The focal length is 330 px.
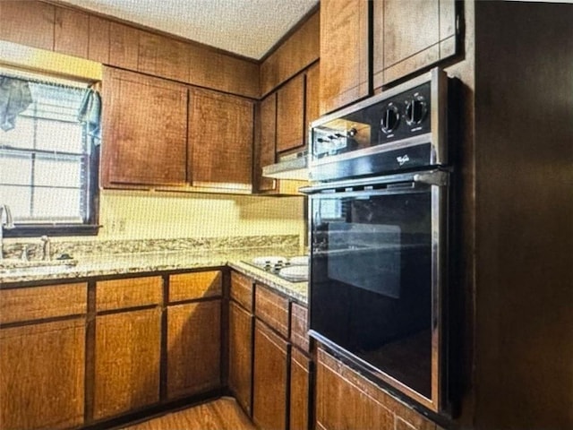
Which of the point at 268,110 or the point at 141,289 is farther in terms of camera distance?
the point at 268,110

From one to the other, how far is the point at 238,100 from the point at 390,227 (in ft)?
6.75

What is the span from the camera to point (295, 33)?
2.22m

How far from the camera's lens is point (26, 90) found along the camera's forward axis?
2197 mm

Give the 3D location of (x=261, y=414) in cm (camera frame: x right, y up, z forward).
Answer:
(-13, -104, 175)

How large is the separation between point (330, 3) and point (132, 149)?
158 cm

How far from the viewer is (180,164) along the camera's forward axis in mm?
2426

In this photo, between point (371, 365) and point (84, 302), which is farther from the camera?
point (84, 302)

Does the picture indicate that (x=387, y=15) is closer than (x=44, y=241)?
Yes

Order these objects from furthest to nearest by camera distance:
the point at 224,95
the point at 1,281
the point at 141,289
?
the point at 224,95
the point at 141,289
the point at 1,281

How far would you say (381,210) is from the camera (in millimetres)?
971

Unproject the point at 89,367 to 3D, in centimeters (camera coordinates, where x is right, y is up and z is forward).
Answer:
(-110, -85, 186)

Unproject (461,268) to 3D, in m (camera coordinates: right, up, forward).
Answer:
(0.42, -0.13, 0.80)

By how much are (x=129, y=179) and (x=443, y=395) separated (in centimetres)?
215

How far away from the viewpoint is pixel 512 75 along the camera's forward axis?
830mm

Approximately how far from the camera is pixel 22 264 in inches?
80.1

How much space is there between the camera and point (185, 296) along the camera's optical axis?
84.1 inches

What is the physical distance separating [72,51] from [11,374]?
185 centimetres

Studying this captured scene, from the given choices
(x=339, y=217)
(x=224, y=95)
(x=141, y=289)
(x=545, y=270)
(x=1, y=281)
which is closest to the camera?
(x=545, y=270)

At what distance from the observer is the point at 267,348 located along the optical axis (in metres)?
1.71

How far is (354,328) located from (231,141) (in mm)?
1922

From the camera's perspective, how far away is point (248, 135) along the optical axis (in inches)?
106

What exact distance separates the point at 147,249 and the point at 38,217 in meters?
0.72
